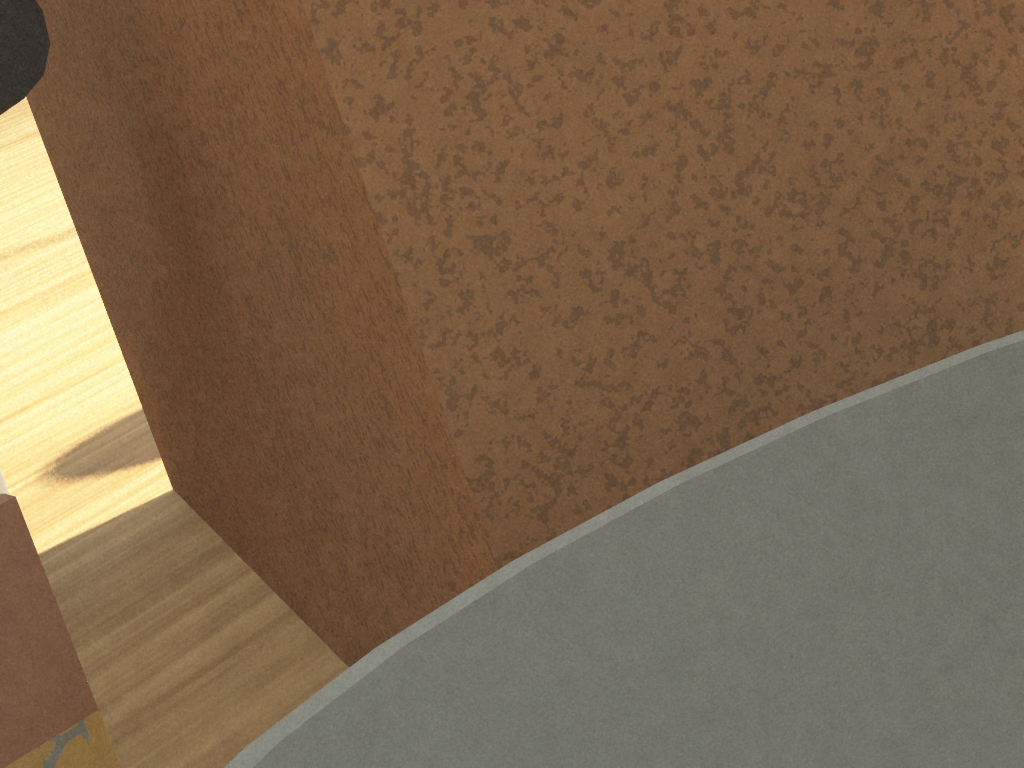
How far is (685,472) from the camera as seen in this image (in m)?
0.228

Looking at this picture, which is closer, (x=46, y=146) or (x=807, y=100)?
(x=807, y=100)

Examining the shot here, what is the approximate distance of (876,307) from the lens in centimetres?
29.4

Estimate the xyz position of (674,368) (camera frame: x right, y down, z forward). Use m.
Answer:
(0.018, -0.002, 0.288)

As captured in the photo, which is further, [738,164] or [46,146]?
[46,146]

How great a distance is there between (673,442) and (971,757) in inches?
2.77

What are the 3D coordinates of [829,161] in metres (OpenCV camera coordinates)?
(0.035, -0.024, 0.290)

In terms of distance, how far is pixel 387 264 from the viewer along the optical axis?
0.916 feet

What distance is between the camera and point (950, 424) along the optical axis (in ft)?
0.763

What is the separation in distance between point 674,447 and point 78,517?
31.6 cm

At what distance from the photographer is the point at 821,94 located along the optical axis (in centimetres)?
28.8

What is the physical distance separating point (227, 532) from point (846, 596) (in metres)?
0.296

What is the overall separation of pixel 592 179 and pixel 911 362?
0.143 feet

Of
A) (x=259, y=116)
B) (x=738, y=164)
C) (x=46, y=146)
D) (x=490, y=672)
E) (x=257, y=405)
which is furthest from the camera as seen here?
(x=46, y=146)

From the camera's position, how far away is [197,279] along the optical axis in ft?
1.374

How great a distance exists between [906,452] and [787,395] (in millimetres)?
61

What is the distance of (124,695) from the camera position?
448 millimetres

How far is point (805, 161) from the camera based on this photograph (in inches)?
11.37

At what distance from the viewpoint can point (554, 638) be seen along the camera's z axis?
0.711 feet

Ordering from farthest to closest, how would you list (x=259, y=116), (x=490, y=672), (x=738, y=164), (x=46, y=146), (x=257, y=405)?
(x=46, y=146) → (x=257, y=405) → (x=259, y=116) → (x=738, y=164) → (x=490, y=672)

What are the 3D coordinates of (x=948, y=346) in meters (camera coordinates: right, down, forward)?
(0.049, -0.004, 0.297)
